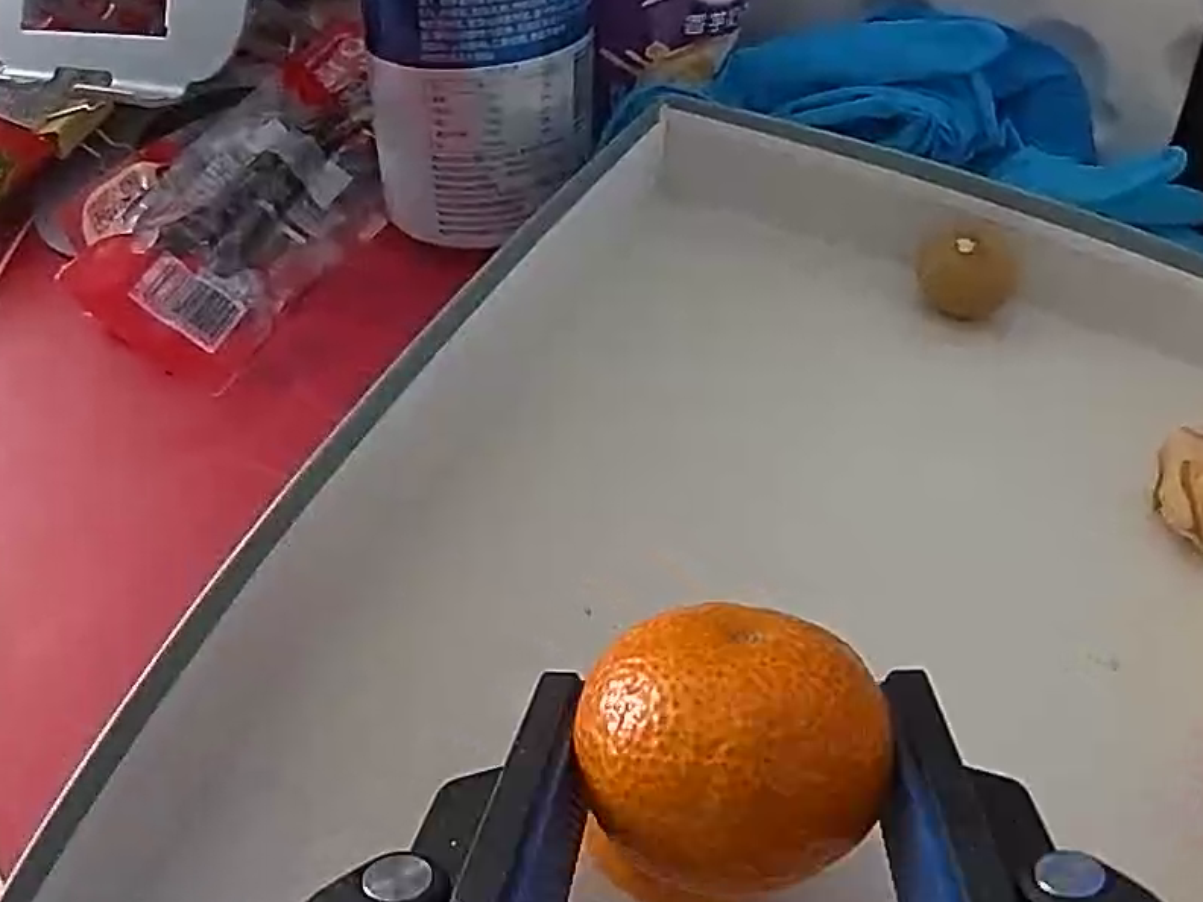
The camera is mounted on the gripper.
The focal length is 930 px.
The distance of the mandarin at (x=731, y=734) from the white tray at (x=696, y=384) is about 5in.
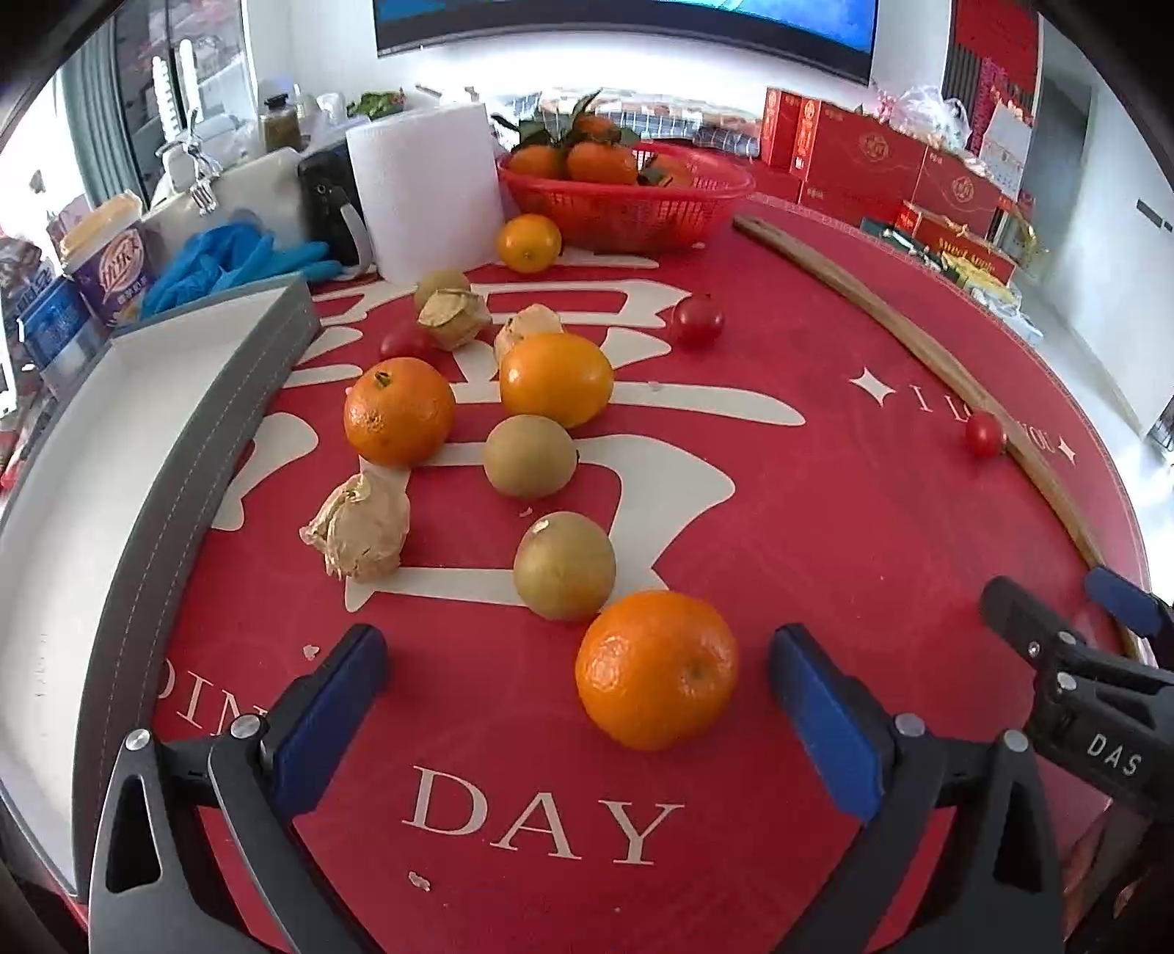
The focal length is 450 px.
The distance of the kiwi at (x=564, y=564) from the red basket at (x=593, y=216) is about 8in.
